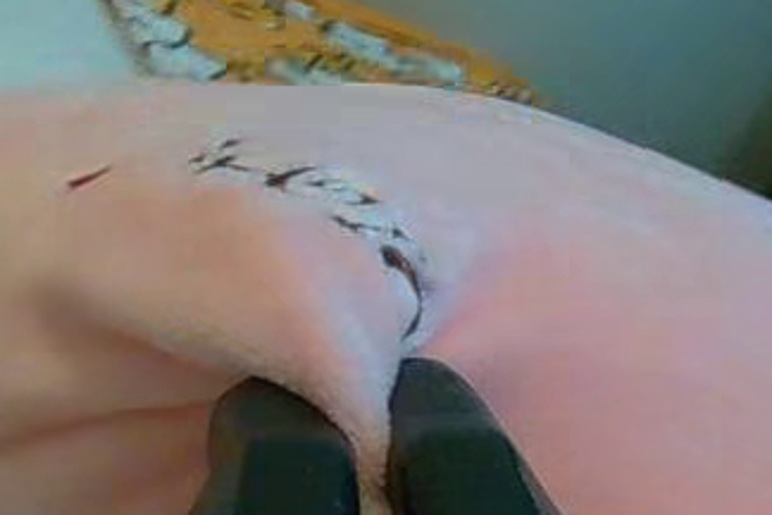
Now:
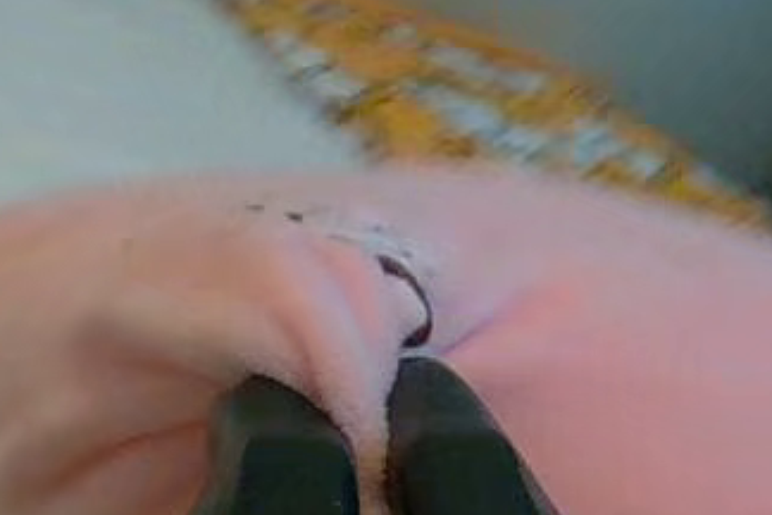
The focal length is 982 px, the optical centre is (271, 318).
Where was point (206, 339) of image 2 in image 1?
moved
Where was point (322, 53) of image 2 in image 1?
[179, 28]
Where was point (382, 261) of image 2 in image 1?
moved
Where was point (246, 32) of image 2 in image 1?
out of view
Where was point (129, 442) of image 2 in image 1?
moved
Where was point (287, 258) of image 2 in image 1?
moved
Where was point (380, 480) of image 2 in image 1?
on the gripper
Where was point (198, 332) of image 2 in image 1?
moved
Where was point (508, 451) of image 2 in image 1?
on the gripper
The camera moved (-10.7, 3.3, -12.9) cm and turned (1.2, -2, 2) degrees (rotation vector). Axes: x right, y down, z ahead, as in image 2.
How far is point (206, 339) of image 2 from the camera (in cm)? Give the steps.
Same point in image 1: it moved, so can't triangulate
Depth ~ 9.7 cm
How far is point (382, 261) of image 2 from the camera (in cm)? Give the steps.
Same point in image 1: it moved, so can't triangulate
Depth ~ 10.1 cm
